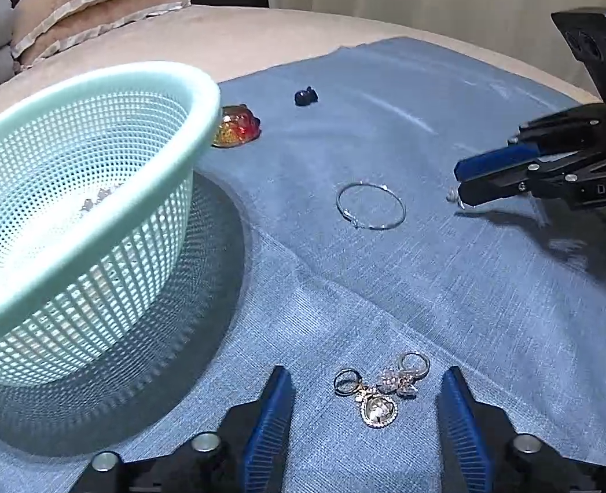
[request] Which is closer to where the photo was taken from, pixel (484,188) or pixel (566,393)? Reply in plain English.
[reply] That's pixel (566,393).
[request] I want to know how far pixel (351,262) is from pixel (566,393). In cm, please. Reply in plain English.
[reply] Estimated: 13.3 cm.
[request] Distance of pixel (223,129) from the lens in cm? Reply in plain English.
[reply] Its depth is about 26.8 cm.
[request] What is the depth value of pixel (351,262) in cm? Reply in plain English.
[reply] Approximately 18.9 cm.
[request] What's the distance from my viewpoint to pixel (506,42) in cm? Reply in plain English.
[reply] Somewhere near 91.7 cm.
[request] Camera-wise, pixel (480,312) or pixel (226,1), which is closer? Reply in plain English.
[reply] Pixel (480,312).
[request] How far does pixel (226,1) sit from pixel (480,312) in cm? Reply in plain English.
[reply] Looks like 177.5 cm.
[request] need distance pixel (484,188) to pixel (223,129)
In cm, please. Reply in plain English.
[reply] ~19.5 cm
